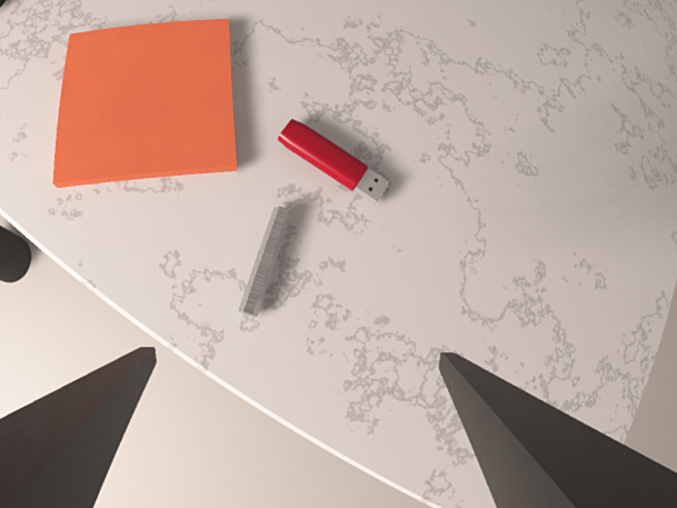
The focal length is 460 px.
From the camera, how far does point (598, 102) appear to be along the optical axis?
0.874 feet

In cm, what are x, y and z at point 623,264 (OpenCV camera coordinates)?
(17.5, 0.6, 24.3)

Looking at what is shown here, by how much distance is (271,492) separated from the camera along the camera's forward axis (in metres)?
0.72

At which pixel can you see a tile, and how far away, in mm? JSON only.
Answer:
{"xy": [146, 103], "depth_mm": 189}

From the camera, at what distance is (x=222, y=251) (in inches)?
7.48

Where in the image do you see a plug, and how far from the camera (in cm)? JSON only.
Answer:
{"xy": [332, 160], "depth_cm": 20.0}

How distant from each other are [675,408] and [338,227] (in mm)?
1293

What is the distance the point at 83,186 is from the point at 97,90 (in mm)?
47

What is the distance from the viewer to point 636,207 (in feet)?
0.84

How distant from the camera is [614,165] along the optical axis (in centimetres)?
25.8

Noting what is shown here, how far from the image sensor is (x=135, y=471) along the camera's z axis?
2.213 feet

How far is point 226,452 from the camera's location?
720mm

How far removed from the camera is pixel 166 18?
0.675ft

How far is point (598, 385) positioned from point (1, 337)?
876 mm

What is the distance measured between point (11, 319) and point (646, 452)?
1478mm

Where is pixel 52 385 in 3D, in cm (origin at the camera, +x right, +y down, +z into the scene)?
(-50.0, 23.1, 66.9)
